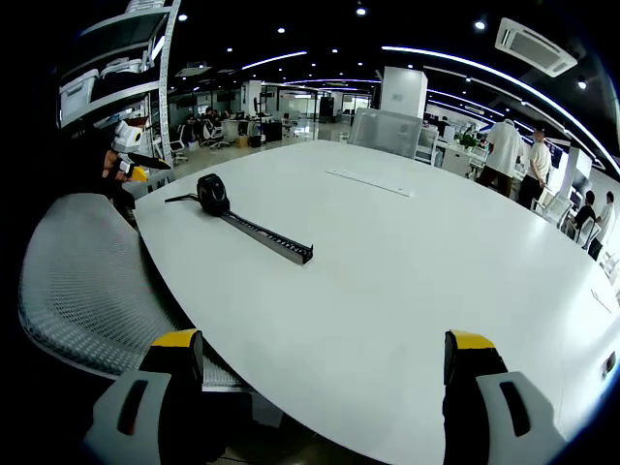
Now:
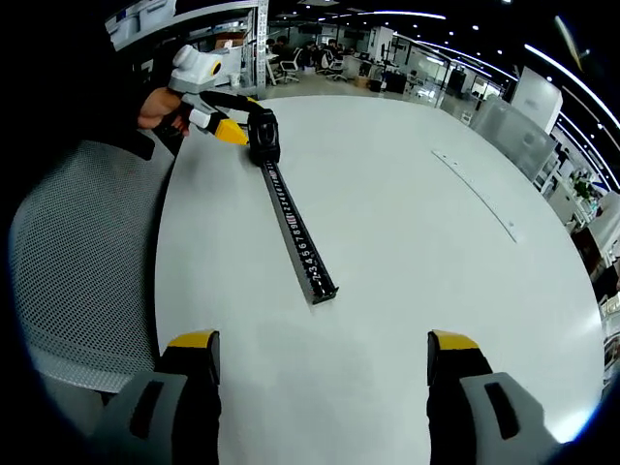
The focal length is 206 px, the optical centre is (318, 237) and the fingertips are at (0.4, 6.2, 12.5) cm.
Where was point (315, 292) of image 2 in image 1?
[301, 255]
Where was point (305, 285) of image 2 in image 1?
[291, 259]
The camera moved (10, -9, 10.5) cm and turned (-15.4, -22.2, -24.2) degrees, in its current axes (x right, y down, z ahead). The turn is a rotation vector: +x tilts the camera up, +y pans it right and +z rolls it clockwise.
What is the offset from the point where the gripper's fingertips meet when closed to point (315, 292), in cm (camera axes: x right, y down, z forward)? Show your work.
Same point in image 1: (301, 255)
Lens distortion: small
Corrected for the turn = (301, 255) rotated by (15.4, 22.2, 24.2) degrees = (387, 208)
Disparity in y = 208 - 292 = -84 px
Pixels from centre = 208 - 237 = -29 px
Depth = (focal length · move down - pixels from centre · move ahead) / disparity = (206 · (-9) - (-29) · 10.5) / (-84) = (-1854 - (-304.5)) / (-84) = -1549.5 / (-84) = 18.4 cm
Right of the camera = (x - centre x) · depth / focal length = (315 - 318) · 18.4 / 206 = -0.3 cm
Down from the camera = (y - centre y) · depth / focal length = (292 - 237) · 18.4 / 206 = 4.9 cm
From the fingertips = (right, down, depth) - fingertips = (-0.3, 4.9, 18.4) - (0.4, 6.2, 12.5) = (-0.7, -1.3, 5.9) cm
Would the fingertips close on that exact spot? no
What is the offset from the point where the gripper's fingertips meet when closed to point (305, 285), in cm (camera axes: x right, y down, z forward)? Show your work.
Same point in image 1: (291, 259)
Lens distortion: small
Corrected for the turn = (291, 259) rotated by (15.4, 22.2, 24.2) degrees = (375, 208)
Disparity in y = 208 - 285 = -77 px
Pixels from centre = 208 - 237 = -29 px
Depth = (focal length · move down - pixels from centre · move ahead) / disparity = (206 · (-9) - (-29) · 10.5) / (-77) = (-1854 - (-304.5)) / (-77) = -1549.5 / (-77) = 20.1 cm
Right of the camera = (x - centre x) · depth / focal length = (305 - 318) · 20.1 / 206 = -1.3 cm
Down from the camera = (y - centre y) · depth / focal length = (285 - 237) · 20.1 / 206 = 4.7 cm
From the fingertips = (right, down, depth) - fingertips = (-1.3, 4.7, 20.1) - (0.4, 6.2, 12.5) = (-1.7, -1.5, 7.6) cm
Would the fingertips close on that exact spot? no
